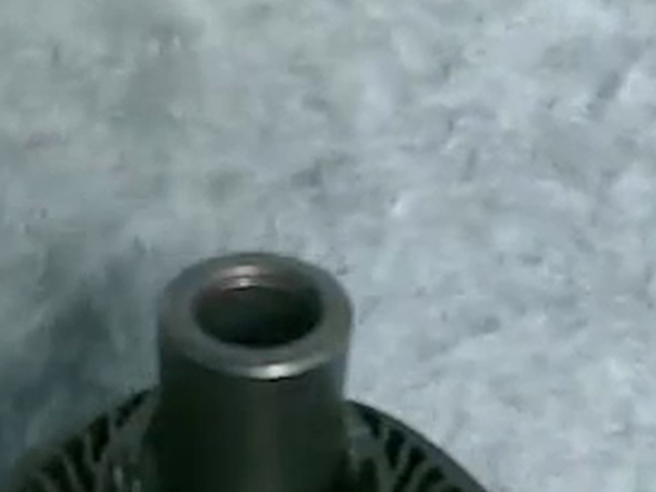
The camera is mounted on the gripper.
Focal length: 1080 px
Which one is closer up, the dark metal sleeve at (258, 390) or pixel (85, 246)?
dark metal sleeve at (258, 390)

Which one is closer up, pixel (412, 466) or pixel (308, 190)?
pixel (412, 466)

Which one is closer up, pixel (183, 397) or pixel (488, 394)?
pixel (183, 397)

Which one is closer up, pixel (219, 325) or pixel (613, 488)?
pixel (219, 325)

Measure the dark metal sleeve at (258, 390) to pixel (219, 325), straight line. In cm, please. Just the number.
1.6

